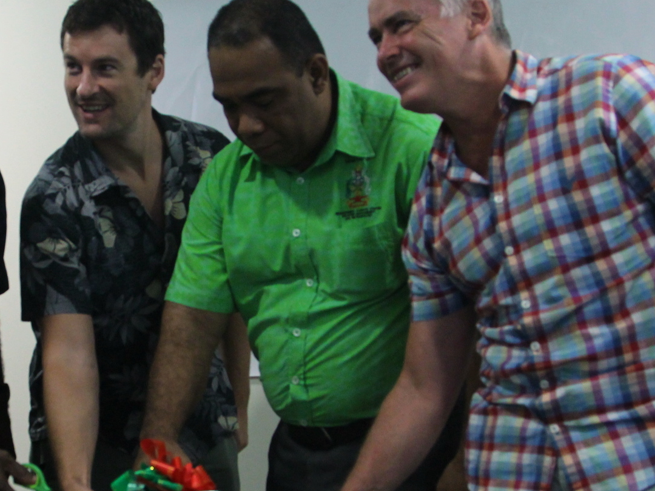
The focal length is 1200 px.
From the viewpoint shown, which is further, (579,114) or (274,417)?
(274,417)

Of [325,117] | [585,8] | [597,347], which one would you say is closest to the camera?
[597,347]

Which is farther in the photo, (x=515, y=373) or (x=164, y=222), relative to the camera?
(x=164, y=222)

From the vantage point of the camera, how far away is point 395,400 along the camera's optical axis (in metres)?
1.90

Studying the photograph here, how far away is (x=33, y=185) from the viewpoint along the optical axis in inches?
89.8

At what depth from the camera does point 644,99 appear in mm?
1719

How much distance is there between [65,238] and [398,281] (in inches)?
25.2

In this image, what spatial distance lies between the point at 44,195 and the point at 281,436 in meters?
0.64

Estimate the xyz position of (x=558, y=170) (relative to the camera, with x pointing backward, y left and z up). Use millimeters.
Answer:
(-1754, -323, 104)

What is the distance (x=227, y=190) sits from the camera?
2.12 meters

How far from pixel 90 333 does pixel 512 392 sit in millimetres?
813

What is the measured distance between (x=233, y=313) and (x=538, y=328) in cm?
75

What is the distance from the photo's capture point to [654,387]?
1.70 metres

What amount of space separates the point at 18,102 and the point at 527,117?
2.07 meters

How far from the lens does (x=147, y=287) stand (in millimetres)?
2281

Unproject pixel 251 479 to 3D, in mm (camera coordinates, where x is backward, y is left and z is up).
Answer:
(-3016, 190, -592)

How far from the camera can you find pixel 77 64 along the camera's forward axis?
7.48 feet

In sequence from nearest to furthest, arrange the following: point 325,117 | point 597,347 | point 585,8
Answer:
1. point 597,347
2. point 325,117
3. point 585,8

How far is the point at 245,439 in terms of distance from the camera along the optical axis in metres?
2.74

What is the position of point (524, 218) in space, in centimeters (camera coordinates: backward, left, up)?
(-177, -28, 4)

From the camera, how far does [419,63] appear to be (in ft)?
6.05

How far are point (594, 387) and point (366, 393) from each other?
42cm

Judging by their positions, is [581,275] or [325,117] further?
[325,117]
